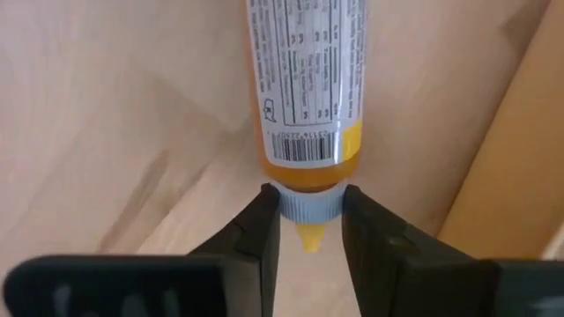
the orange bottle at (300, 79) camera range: 7.6 centimeters
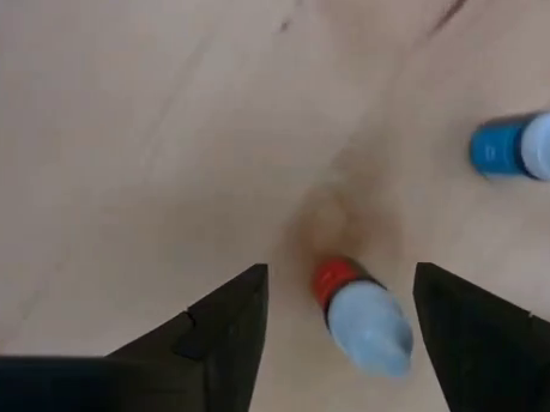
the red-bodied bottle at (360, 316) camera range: 9.0 centimeters
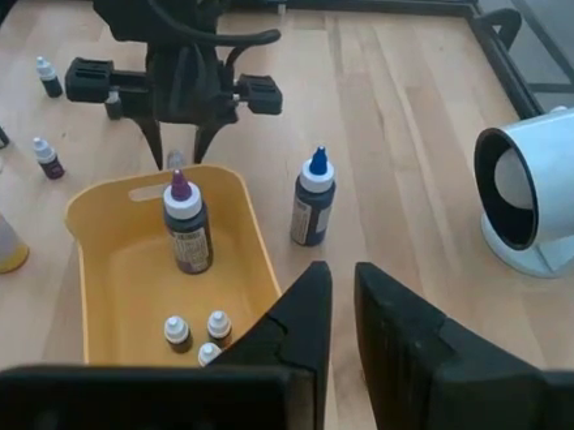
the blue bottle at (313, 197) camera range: 36.0 centimeters
